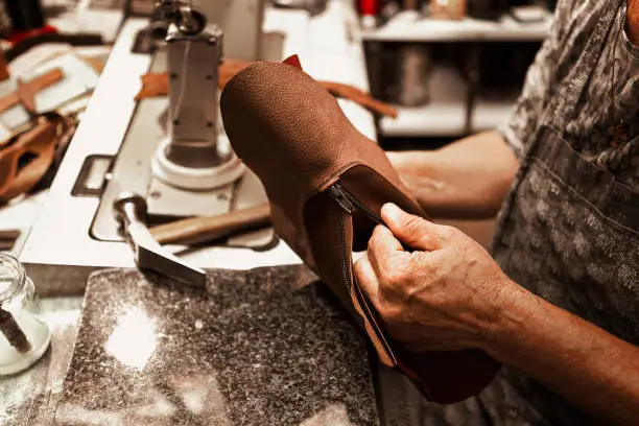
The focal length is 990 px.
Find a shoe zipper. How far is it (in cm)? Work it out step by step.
Pixel: (346, 261)
Edges: (337, 184), (394, 361)
Span in the image = √((394 - 337)² + (361 - 184)²) = 186 px
Actual span ≈ 13.5 cm
Depth = focal length · actual span / span in the image = 990 · 13.5 / 186 = 71.9 cm
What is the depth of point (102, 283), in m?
0.787
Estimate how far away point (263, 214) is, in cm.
87.1
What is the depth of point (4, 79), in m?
1.075
